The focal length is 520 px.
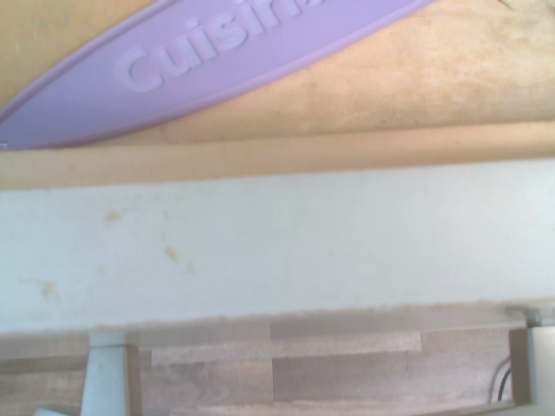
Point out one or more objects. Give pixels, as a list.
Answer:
- purple knife (209, 61)

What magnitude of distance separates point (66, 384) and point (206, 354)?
224mm

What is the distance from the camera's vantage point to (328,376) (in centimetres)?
84.5

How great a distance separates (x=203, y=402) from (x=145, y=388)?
0.095 m

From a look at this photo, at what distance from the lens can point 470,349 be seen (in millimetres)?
858

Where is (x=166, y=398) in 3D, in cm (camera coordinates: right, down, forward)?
(-17.6, 30.7, 83.5)

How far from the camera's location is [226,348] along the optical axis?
85.5cm

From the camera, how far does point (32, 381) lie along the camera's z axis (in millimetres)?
840

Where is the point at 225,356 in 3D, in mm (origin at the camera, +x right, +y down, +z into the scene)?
(-85, 247, 852)

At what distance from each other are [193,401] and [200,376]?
0.038 meters

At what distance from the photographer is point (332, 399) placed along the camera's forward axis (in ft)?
2.743

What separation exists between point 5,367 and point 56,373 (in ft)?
0.273

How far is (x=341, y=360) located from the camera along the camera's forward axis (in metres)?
0.852

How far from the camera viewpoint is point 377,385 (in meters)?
0.843

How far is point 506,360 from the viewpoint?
855 mm
